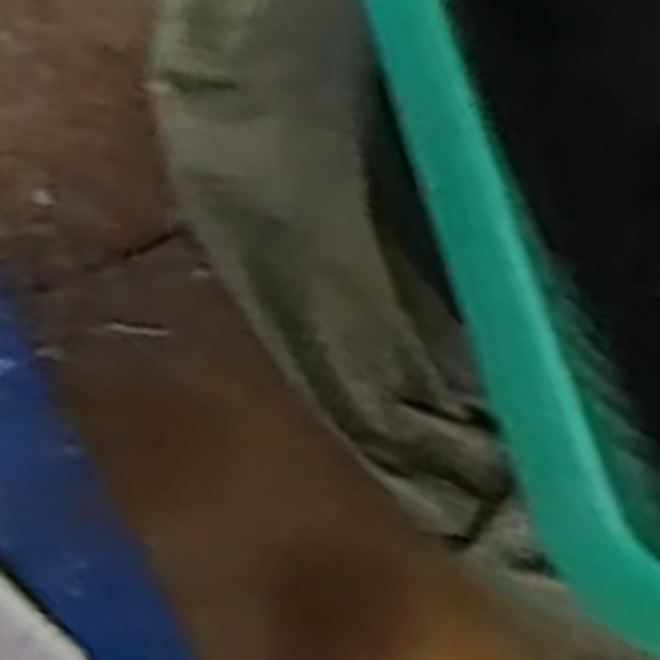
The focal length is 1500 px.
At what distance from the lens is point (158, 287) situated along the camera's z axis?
2.156ft

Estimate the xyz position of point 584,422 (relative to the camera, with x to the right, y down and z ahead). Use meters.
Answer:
(0.062, 0.022, 0.384)

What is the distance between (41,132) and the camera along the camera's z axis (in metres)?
0.70

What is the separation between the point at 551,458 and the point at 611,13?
16.2 cm

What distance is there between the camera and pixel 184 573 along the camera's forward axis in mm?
580

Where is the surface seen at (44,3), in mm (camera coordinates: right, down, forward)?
(-144, -165, 739)

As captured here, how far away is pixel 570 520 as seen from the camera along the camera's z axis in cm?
37.3

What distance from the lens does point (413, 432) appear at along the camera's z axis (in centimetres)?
57.0

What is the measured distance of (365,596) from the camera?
577mm

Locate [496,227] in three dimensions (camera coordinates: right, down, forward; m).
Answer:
(0.044, -0.027, 0.403)

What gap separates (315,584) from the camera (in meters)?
0.58

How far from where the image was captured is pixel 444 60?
424 millimetres

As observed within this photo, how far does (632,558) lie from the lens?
0.37 meters
